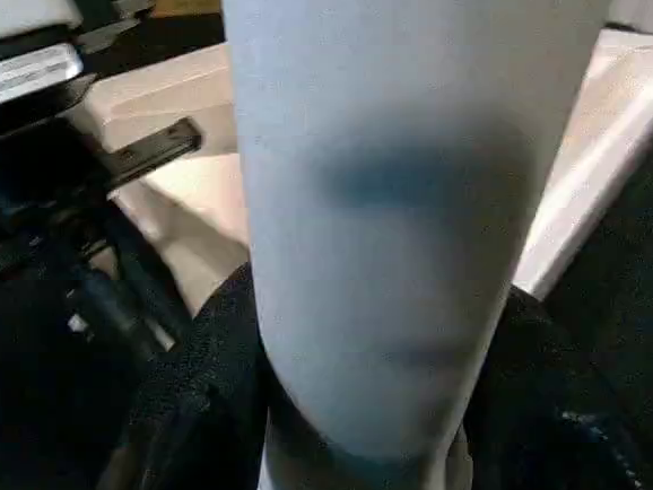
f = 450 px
pixel <426, 106> depth from viewpoint (millimeters): 44
depth at the tube @ <407, 198> (millimeters): 49
true distance pixel <385, 79> to the tube @ <407, 198> (millimeters): 13
pixel <385, 79> z distance from camera (millimeters): 44
pixel <409, 20> or pixel <374, 358> farther away: pixel <374, 358>
est. distance pixel <346, 6> to pixel <374, 358> (millimeters): 43
pixel <454, 94> distance from viewpoint (millimeters): 44
